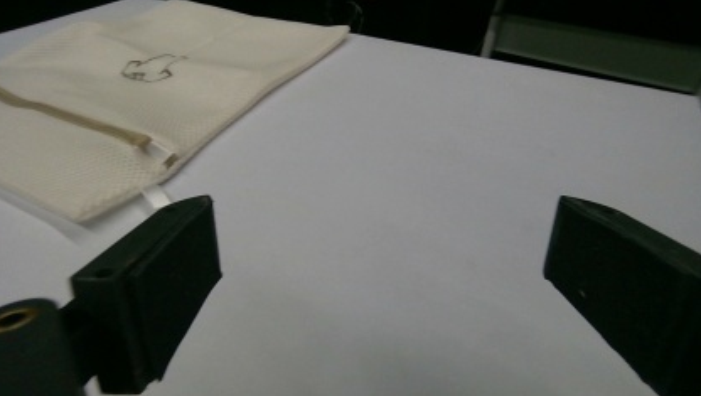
Estimate depth: the bag at pixel <100, 105>.
Looking through the camera, the bag at pixel <100, 105> is about 0.320 m away.

From the camera, how far is the surface at <262, 42>?
Along the camera's viewing axis, the surface at <262, 42> is 0.435 m out.

Does the surface at <568, 221> appear closer to the camera than the surface at <410, 258> in this picture? Answer yes or no.
Yes.

Along the optical axis, what's the offset from the surface at <486, 211> to the surface at <285, 117>?
Relative to the surface at <486, 211>, the surface at <285, 117> is further back by 0.078 m.

The bag at pixel <100, 105> to the surface at <262, 42>, how far?
Taking depth into account, the bag at pixel <100, 105> and the surface at <262, 42> are 0.193 m apart.

What is the depth value of the surface at <255, 295>?
The depth of the surface at <255, 295> is 0.193 m.

Distance between the surface at <486, 211> and the surface at <285, 117> please
The segment joining the surface at <486, 211> and the surface at <285, 117> has a length of 0.185 m.

